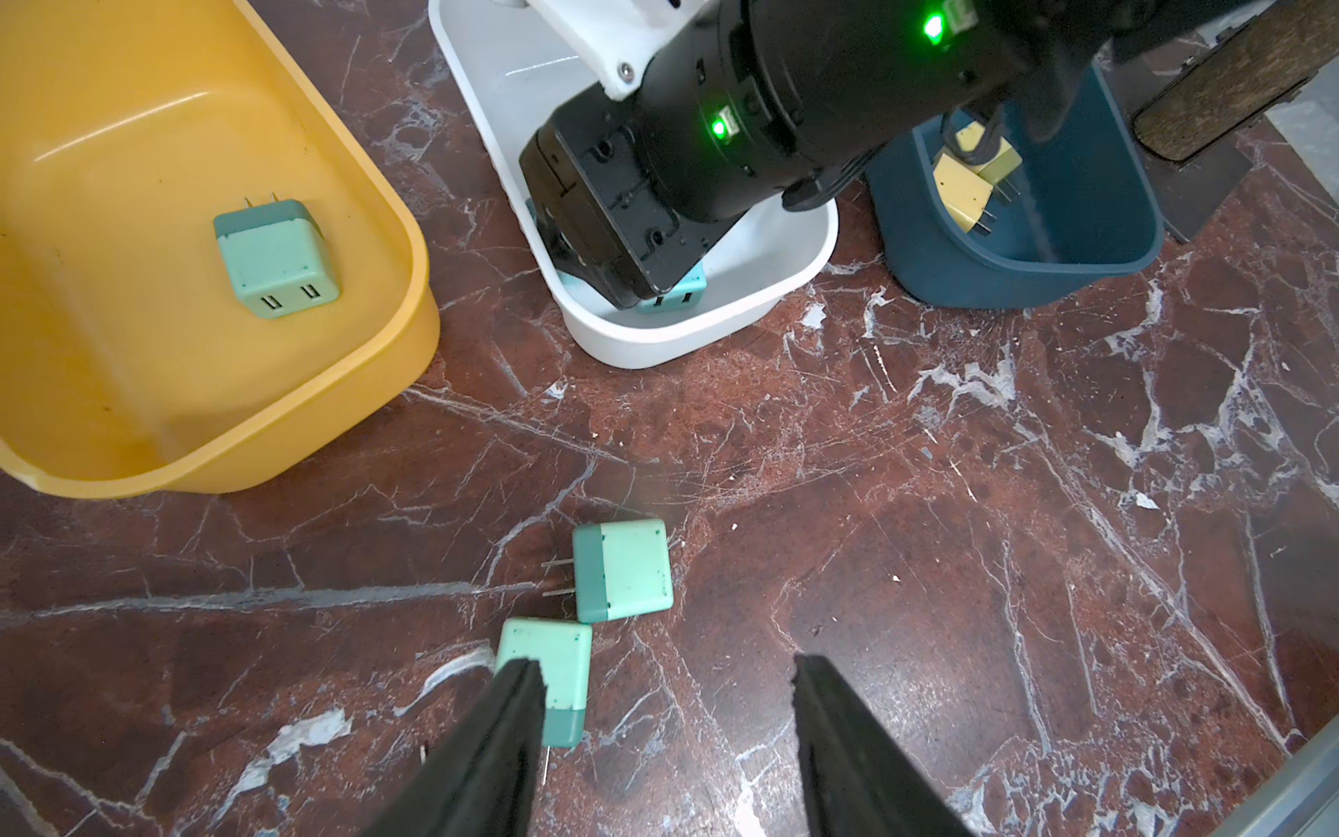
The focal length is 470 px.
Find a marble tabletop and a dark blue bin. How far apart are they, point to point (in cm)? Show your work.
Marble tabletop: at (942, 508), depth: about 28.6 cm
Dark blue bin: at (1087, 239), depth: about 33.1 cm
Gap across the image: about 21.3 cm
Depth gap = 33.1 - 28.6 = 4.5 cm
Total distance = sqrt(gap across the image^2 + depth gap^2) = sqrt(21.3^2 + 4.5^2) = 21.8 cm
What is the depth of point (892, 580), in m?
0.268
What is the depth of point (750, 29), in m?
0.121
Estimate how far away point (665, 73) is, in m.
0.148
